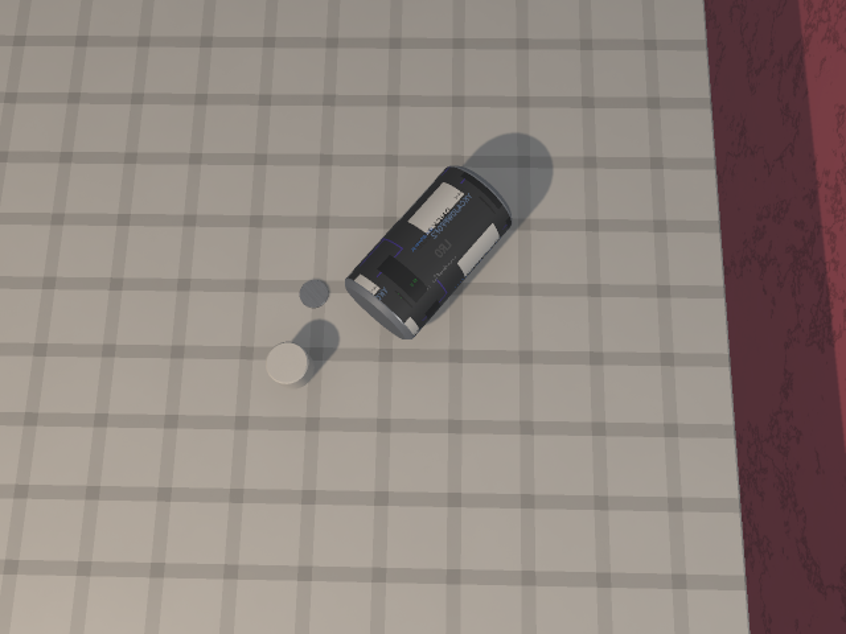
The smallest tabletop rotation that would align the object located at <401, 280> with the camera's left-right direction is 49°.
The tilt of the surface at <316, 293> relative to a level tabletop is 0°.
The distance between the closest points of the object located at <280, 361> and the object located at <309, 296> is 3 cm.
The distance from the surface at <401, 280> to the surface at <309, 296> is 10 cm.
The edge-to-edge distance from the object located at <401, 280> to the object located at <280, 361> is 5 cm.
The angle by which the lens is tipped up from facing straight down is 13°.
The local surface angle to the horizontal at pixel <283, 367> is 0°.
